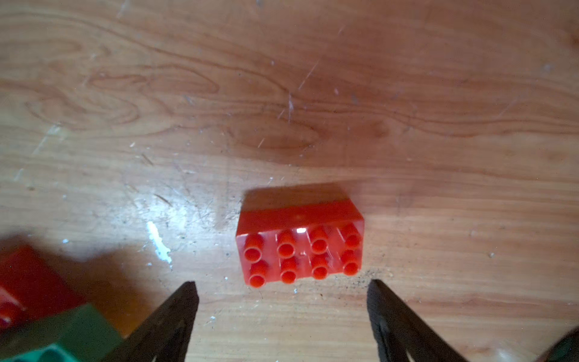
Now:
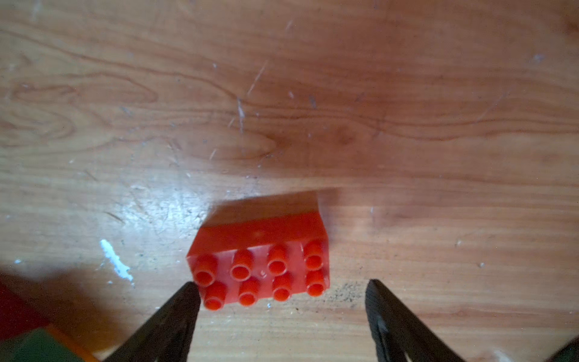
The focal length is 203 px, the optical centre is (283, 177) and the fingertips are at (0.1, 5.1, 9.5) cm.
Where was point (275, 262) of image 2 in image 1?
[318, 241]
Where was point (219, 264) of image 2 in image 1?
[265, 242]
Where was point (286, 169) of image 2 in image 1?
[324, 159]
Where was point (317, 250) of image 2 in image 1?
[356, 231]
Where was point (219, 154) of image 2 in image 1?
[267, 143]
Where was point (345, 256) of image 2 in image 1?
[370, 243]
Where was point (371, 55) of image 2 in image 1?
[408, 59]
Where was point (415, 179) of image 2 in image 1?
[437, 172]
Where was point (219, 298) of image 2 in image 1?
[263, 276]
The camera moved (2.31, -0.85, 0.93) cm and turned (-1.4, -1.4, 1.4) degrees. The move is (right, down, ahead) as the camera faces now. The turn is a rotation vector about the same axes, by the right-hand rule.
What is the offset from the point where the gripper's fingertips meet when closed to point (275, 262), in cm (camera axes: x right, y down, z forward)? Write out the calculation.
In image 1: (318, 241)
Lens distortion: small
With the camera's turn undone = (318, 241) rotated by (1.4, 1.4, -1.4) degrees = (324, 235)
Shift in x = 324 − 275 = 49 px
Pixels from centre = 324 − 283 = 41 px
Depth = (focal length × move right − pixels from centre × move ahead) ÷ shift = (203 × 2.31 − 41 × 0.93) ÷ 49 = (468.93 − 38.13) ÷ 49 = 430.8 ÷ 49 = 8.8 cm
Right of the camera ≈ -0.4 cm
Down from the camera ≈ 3.5 cm
From the fingertips = (right, down, depth) − fingertips = (-0.4, 3.5, 8.8) − (0.1, 5.1, 9.5) = (-0.5, -1.6, -0.7) cm
Between the fingers? maybe
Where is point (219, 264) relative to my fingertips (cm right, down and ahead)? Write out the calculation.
In image 1: (265, 242)
Lens distortion: small
With the camera's turn undone = (265, 242) rotated by (1.4, 1.4, -1.4) degrees = (272, 237)
Shift in x = 272 − 219 = 53 px
Pixels from centre = 272 − 283 = -11 px
Depth = (focal length × move right − pixels from centre × move ahead) ÷ shift = (203 × 2.31 − (-11) × 0.93) ÷ 53 = (468.93 − (-10.23)) ÷ 53 = 479.16 ÷ 53 = 9.0 cm
Right of the camera ≈ -2.8 cm
Down from the camera ≈ 3.6 cm
From the fingertips = (right, down, depth) − fingertips = (-2.8, 3.6, 9.0) − (0.1, 5.1, 9.5) = (-2.9, -1.5, -0.5) cm
Between the fingers? maybe
